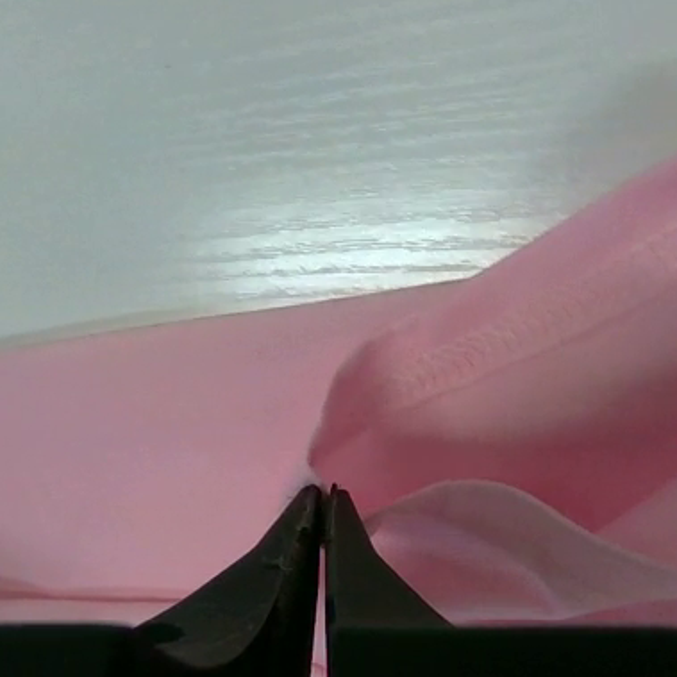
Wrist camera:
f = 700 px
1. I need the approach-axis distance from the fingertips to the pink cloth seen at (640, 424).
About 1.4 cm.
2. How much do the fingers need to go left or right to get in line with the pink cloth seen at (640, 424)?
6.8 cm to the right, roughly.
